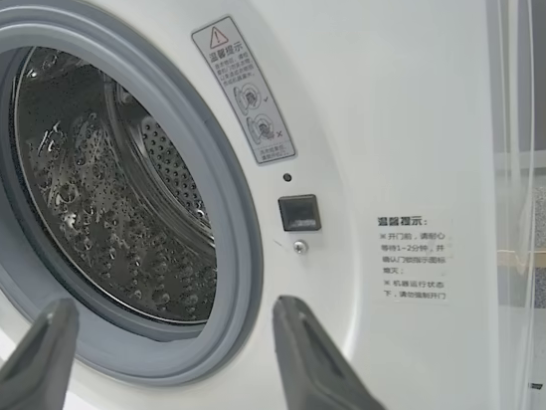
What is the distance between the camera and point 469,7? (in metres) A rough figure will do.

Around 0.21 metres.

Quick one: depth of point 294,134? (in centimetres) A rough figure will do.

The camera is 28 centimetres from point 294,134.

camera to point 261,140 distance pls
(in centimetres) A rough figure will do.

Depth: 29 centimetres.

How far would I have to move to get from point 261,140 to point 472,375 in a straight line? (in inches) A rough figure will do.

It comes to 7 inches.

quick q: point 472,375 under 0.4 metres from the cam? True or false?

true

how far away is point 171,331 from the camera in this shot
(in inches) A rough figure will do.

Close to 19 inches.

